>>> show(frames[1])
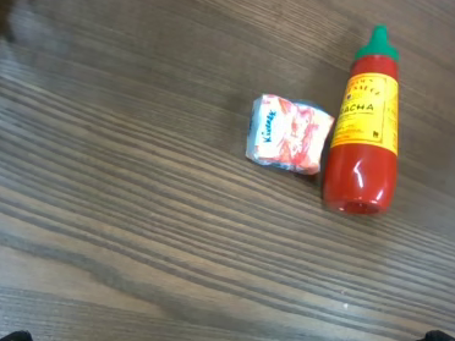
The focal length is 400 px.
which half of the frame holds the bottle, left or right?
Right
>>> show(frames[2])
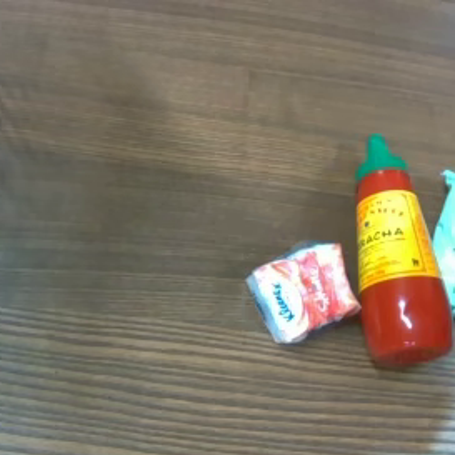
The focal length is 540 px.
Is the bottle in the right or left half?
Right
